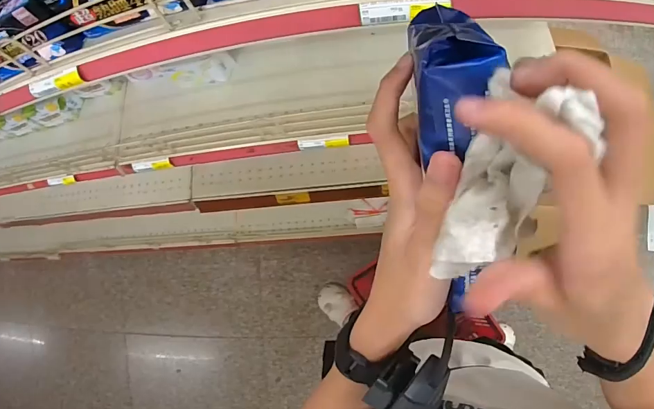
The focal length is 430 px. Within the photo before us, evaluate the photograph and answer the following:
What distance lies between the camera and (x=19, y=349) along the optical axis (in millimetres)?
1431

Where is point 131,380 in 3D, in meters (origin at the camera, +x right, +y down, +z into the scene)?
(-0.745, 0.663, 1.387)

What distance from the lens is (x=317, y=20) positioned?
1.125ft

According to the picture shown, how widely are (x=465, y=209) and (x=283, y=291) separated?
1.32 metres

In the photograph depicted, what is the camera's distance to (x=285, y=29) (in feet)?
1.14

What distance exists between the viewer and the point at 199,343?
1422 mm

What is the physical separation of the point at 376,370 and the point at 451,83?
0.18 meters

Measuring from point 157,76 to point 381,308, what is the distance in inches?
24.91

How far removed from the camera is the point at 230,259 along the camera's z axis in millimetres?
1461

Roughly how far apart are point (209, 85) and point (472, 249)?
63.7 cm

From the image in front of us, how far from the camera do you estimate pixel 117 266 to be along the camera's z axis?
1.45 meters

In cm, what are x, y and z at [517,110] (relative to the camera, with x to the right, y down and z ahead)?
(6.2, -3.1, 12.6)

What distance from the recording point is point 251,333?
4.691 ft

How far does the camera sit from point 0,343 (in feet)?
4.73

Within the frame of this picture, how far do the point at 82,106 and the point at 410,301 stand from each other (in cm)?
77.1

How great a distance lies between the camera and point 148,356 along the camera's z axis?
139.1 centimetres

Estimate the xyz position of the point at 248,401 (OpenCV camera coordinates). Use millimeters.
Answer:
(-289, 708, 1396)
